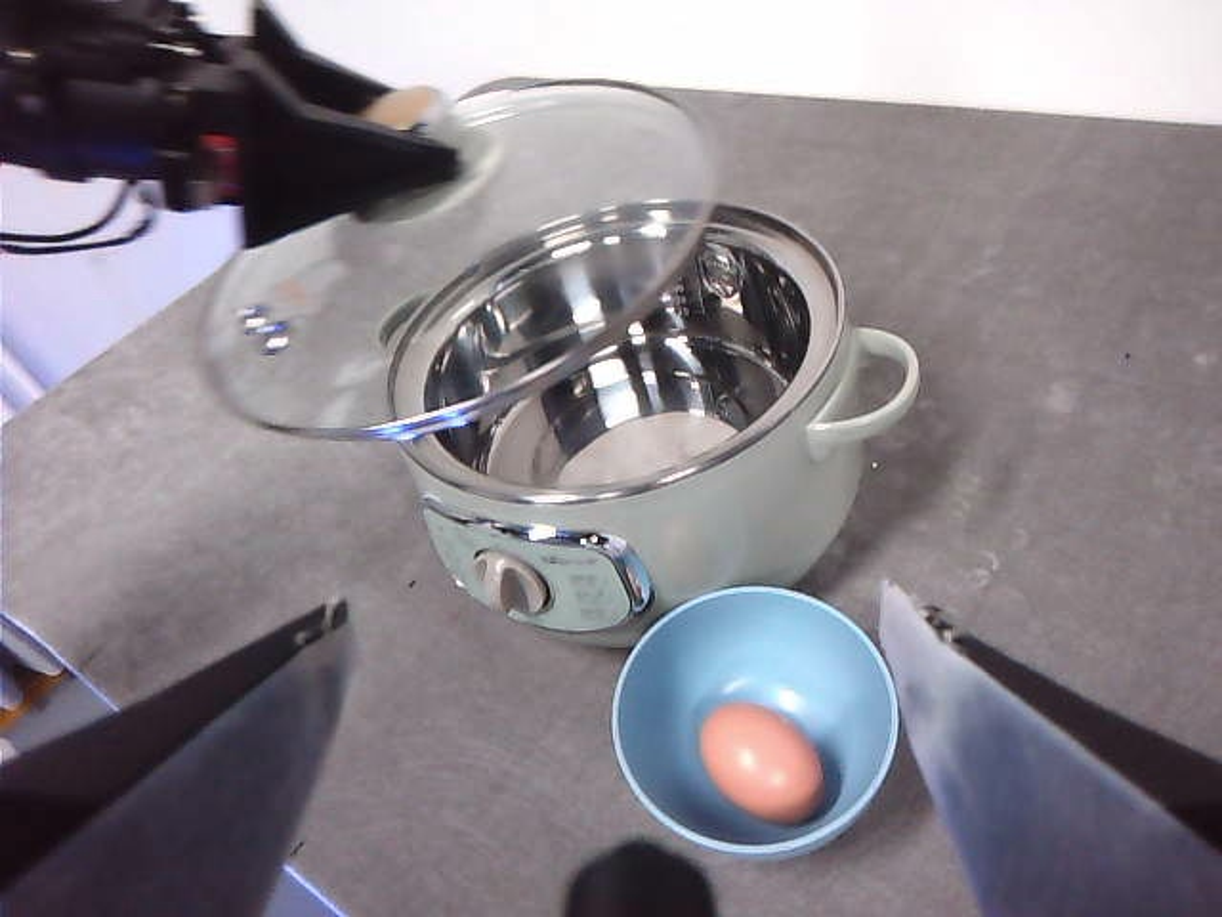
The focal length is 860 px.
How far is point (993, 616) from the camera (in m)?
0.428
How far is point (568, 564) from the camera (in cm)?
37.8
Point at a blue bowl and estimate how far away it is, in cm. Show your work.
Pixel: (774, 648)
Opposite edges: (695, 840), (815, 600)
Size in the image = √((815 − 695)² + (840 − 600)²) = 268 px
Actual size ≈ 11.5 cm
Depth = focal length × actual size ÷ size in the image = 860 × 11.5 ÷ 268 = 36.9 cm
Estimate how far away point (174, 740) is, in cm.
8.6
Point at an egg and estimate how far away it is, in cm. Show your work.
Pixel: (757, 755)
Opposite edges: (727, 798), (797, 728)
Size in the image = √((797 − 727)² + (798 − 728)²) = 99 px
Actual size ≈ 4.3 cm
Depth = focal length × actual size ÷ size in the image = 860 × 4.3 ÷ 99 = 37.4 cm
